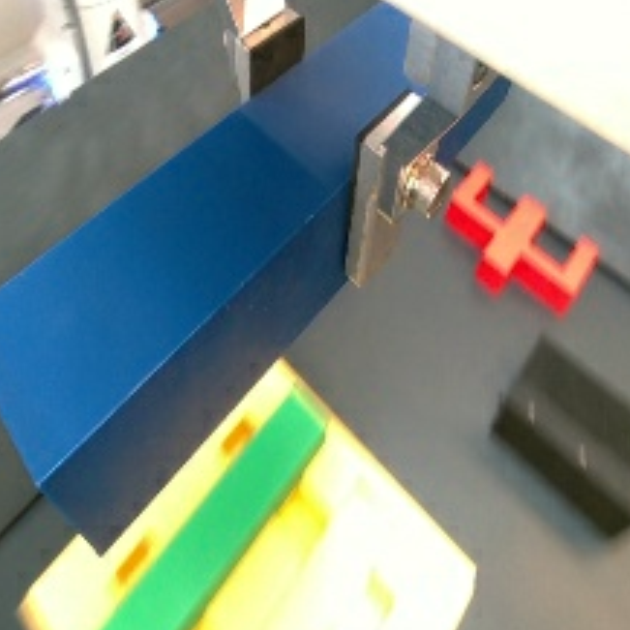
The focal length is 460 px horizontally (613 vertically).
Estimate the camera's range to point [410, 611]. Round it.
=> Roughly 13 inches
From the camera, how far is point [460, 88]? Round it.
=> Roughly 5 inches
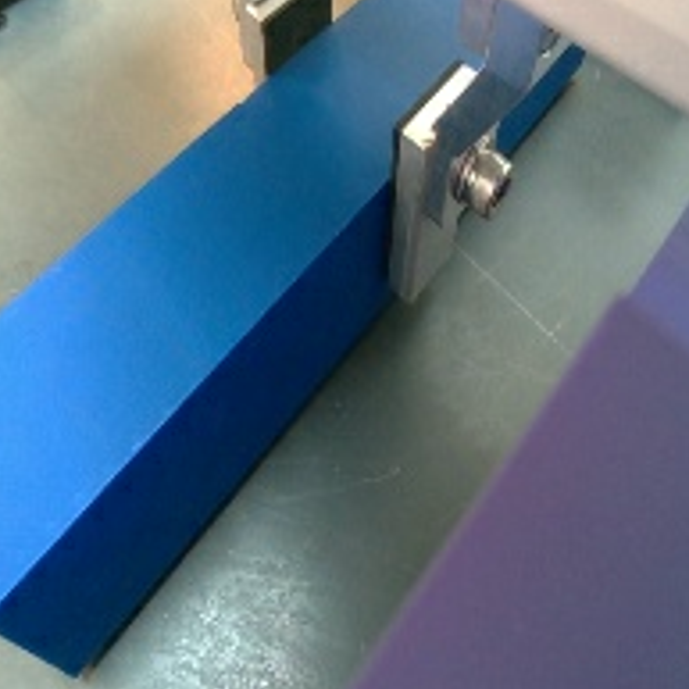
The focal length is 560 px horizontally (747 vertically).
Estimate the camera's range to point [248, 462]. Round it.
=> Roughly 5 inches
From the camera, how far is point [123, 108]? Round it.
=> Roughly 7 inches
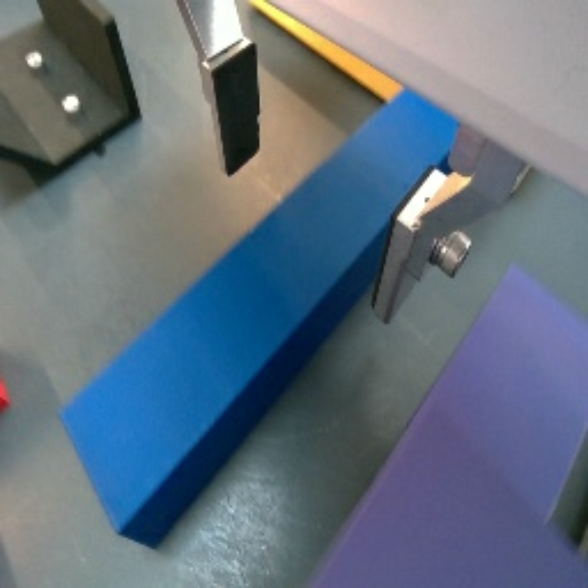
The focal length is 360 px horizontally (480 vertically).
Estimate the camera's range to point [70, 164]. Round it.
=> Roughly 8 inches
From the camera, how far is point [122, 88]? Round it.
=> Roughly 8 inches
